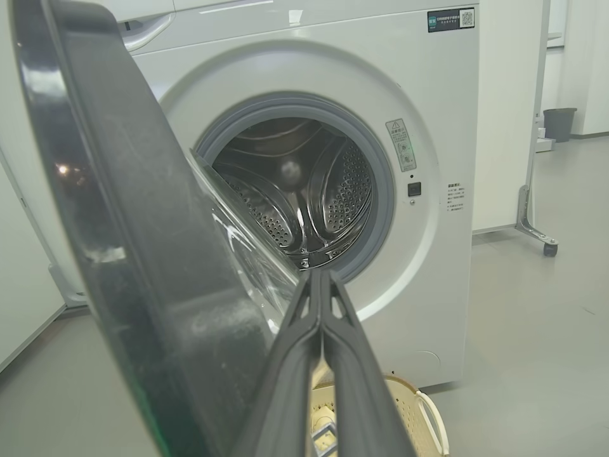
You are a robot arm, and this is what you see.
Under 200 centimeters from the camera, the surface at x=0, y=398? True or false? true
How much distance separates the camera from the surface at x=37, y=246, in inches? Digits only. 45
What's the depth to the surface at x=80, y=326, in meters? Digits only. 1.17
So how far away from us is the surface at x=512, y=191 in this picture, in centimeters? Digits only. 117
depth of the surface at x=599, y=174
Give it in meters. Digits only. 1.81
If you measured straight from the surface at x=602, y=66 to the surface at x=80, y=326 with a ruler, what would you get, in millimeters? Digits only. 3945
